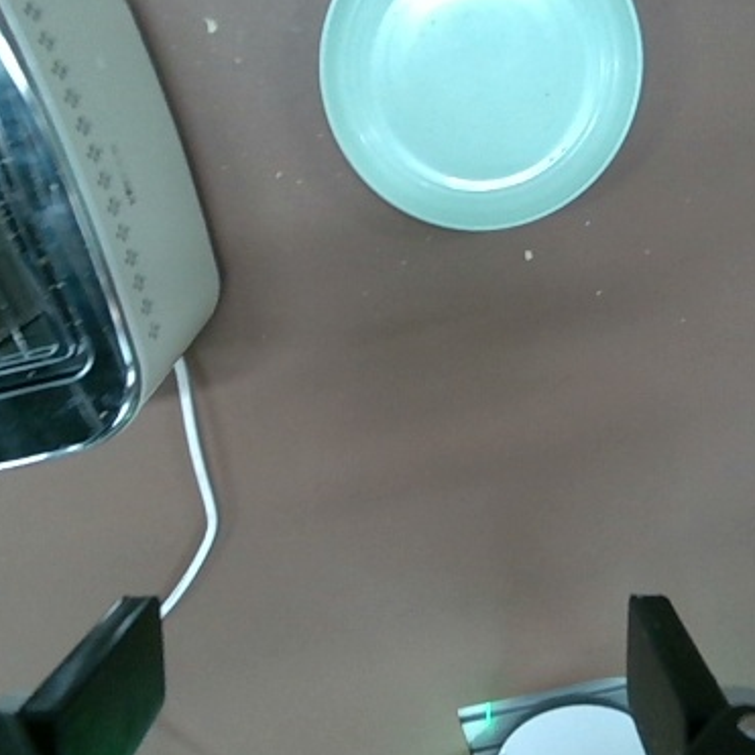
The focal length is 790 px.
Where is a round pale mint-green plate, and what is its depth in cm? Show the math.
Location: (483, 62)
Endpoints: (320, 63), (642, 63)
Apparent span = 642 - 320 = 322 px
True span ≈ 19.9 cm
Depth = focal length * true span / apparent span = 790 * 19.9 / 322 = 48.8 cm
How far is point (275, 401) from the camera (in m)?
0.582
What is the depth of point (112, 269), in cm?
37.1
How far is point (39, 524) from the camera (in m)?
0.611
